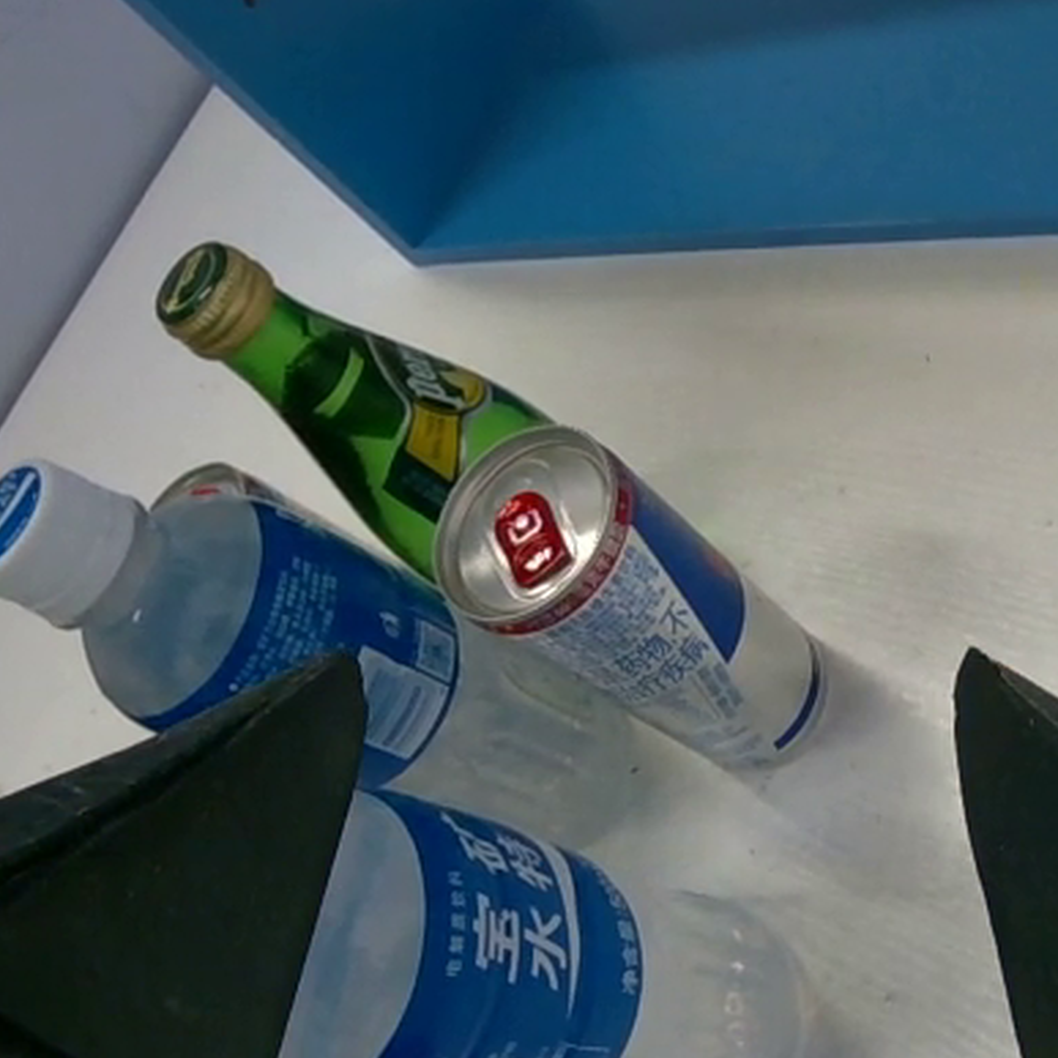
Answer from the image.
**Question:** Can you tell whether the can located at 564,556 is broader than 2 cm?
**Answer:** yes

